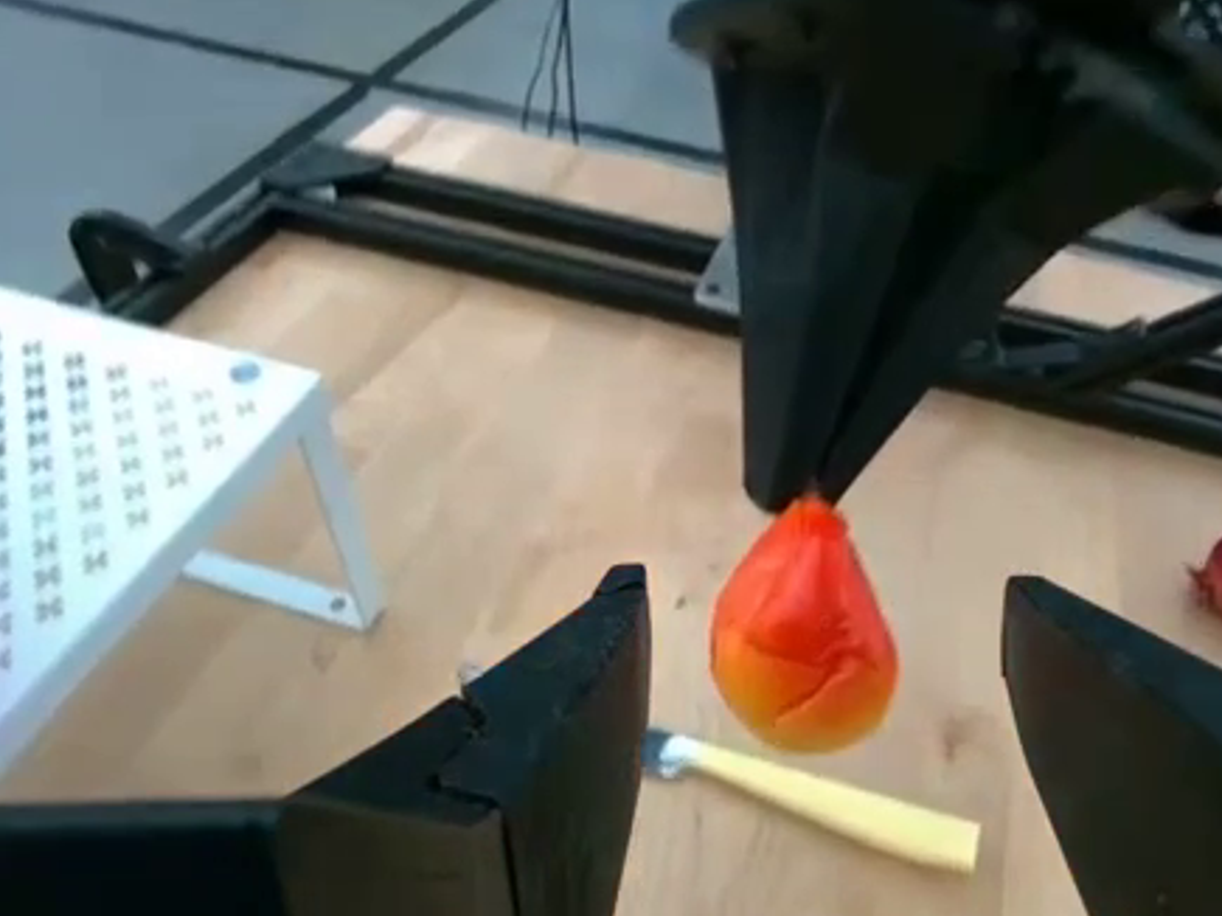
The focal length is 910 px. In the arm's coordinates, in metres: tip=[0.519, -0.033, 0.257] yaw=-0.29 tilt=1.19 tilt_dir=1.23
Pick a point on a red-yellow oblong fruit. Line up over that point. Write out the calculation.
Red-yellow oblong fruit: pixel (802, 639)
Going straight down, the gripper lands at: (793, 707)
Error right in the picture ≈ 0.000 m
Error up in the picture ≈ 0.007 m
Picture right, in the arm's axes = (cos(yaw), sin(yaw)) = (cos(-0.29), sin(-0.29)) = (0.958, -0.286)
Picture up, in the arm's axes = (-sin(yaw), cos(yaw)) = (0.286, 0.958)
Move = error right · picture right + error up · picture up = 0.000 · (0.958, -0.286) + 0.007 · (0.286, 0.958) = (0.002, 0.007) m
Target = tip + move = (0.519, -0.033) + (0.002, 0.007) = (0.521, -0.026) m
Length of the move = √(0.002² + 0.007²) = 0.007 m
Lined up already (within 0.02 m)? 0.007 < 0.02, so yes
